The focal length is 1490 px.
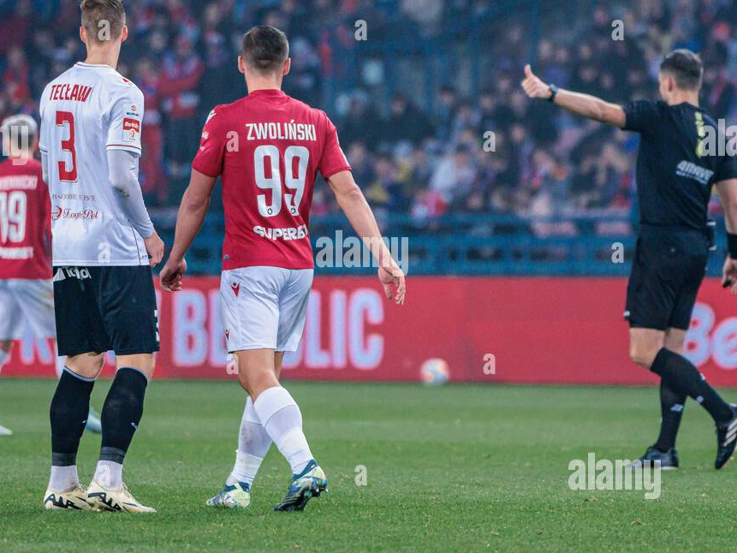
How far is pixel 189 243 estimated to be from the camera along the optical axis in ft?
23.1

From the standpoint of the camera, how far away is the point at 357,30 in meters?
21.9

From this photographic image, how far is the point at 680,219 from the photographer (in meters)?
9.12

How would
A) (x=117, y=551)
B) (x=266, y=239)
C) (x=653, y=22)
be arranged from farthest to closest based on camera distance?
(x=653, y=22) → (x=266, y=239) → (x=117, y=551)

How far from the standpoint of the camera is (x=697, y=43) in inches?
809

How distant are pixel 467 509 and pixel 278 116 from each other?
2.11 meters

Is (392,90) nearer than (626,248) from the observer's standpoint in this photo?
No

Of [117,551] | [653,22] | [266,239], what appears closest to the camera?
[117,551]

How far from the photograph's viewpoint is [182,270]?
6993 mm

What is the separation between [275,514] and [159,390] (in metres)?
8.98

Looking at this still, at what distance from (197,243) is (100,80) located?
41.9 feet

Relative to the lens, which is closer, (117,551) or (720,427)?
(117,551)

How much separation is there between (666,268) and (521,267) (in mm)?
9127

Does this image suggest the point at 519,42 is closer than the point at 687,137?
No

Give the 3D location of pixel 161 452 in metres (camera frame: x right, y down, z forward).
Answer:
(-1.39, 1.18, 9.96)

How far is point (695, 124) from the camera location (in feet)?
29.8

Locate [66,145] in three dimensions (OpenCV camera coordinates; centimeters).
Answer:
(-142, -62, 700)

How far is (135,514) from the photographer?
6913 mm

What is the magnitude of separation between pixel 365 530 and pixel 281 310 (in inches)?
45.7

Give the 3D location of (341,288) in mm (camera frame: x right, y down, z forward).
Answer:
(-311, 131, 16858)

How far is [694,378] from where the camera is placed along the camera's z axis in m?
9.03

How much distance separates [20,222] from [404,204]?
366 inches

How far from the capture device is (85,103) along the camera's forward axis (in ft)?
22.9
